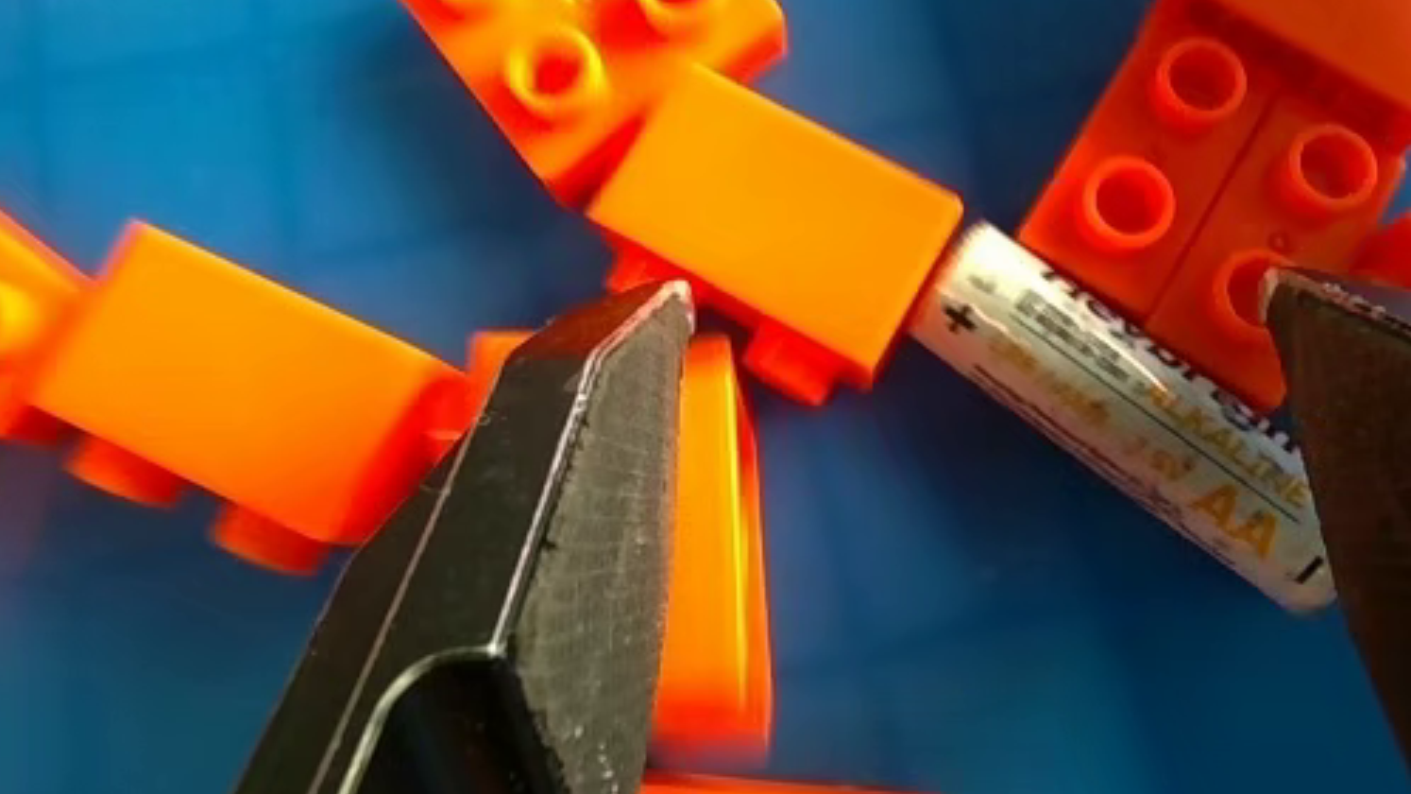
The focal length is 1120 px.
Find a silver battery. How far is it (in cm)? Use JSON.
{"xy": [1027, 333], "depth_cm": 10.8}
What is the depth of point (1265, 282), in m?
0.107
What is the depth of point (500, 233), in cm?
11.7
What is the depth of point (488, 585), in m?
0.061
